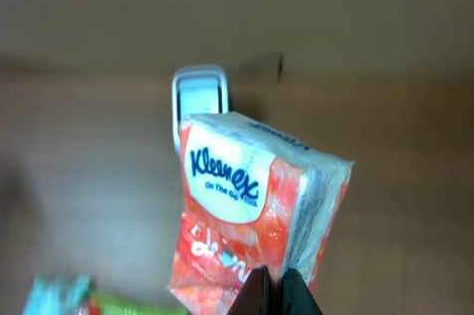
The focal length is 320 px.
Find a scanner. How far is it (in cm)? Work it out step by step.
Location: (197, 92)
Opposite edges: (171, 110), (230, 107)
Apparent size = sqrt((230 - 171)**2 + (110 - 107)**2) = 59 px
Physical size ~ 9.2 cm
Depth = focal length * physical size / apparent size = 320 * 9.2 / 59 = 49.9 cm
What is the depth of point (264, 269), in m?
0.089
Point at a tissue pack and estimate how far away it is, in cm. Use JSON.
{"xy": [249, 221], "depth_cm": 9.4}
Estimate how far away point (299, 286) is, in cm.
7.8
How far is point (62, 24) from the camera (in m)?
0.491
